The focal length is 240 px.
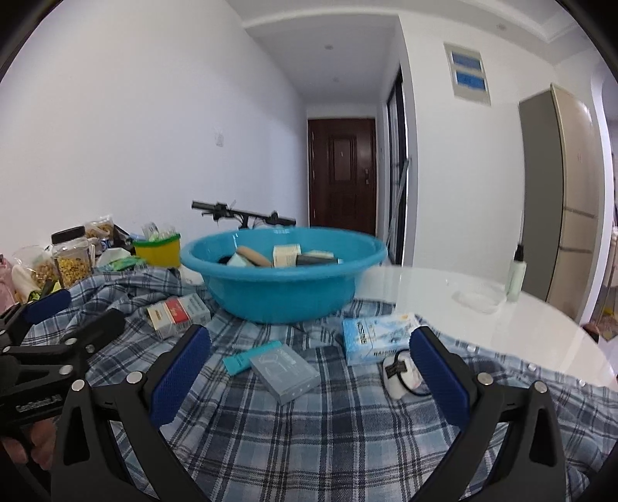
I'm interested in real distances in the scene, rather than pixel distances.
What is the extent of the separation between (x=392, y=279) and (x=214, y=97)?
1.469 m

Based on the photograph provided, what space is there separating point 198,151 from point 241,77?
34.14 inches

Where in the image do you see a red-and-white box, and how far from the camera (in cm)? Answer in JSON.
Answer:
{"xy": [176, 313], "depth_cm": 30.1}

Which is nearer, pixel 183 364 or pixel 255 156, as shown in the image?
pixel 183 364

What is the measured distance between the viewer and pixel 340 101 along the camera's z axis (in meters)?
3.419

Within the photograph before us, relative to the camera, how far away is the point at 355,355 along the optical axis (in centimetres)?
22.2

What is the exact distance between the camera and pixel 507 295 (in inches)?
13.64

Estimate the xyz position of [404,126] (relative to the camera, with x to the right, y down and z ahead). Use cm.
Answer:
(102.6, -139.9, 209.6)

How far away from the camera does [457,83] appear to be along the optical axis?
1076 millimetres

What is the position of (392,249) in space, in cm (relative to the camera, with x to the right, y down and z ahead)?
(113.0, -11.4, 303.8)

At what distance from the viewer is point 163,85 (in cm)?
73.5

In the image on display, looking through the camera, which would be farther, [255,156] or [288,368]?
[255,156]

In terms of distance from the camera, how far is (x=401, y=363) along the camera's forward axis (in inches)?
7.78

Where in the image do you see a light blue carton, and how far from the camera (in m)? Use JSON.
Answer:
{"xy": [381, 336], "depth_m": 0.233}

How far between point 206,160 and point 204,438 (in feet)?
4.575

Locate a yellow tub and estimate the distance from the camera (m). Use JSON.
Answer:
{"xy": [158, 251], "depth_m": 0.508}

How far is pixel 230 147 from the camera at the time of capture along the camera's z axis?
57.87 inches

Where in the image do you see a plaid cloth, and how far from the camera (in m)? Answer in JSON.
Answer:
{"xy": [328, 436], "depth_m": 0.150}

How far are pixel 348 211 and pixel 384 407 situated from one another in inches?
164.96

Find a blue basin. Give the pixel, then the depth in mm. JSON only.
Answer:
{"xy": [278, 294], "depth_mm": 275}

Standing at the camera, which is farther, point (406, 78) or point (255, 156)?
point (255, 156)

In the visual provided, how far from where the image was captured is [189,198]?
3.692ft

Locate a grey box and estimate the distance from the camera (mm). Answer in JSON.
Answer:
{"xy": [286, 373], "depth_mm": 211}
